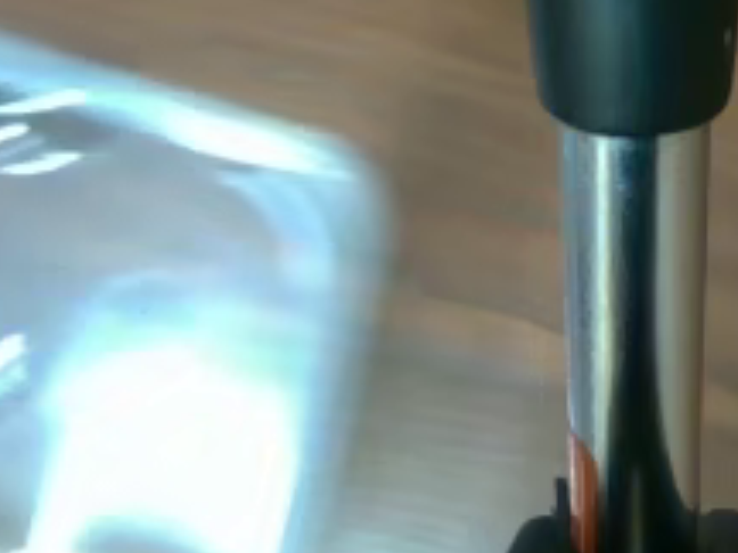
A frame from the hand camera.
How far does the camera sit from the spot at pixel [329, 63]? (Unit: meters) 0.323 m
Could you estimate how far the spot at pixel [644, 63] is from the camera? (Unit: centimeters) 6.4 cm
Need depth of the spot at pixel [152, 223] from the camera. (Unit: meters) 0.335 m
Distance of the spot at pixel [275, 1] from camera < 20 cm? Nope
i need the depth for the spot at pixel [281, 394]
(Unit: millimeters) 336 mm
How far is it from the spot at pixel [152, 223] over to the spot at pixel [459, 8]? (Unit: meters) 0.106 m
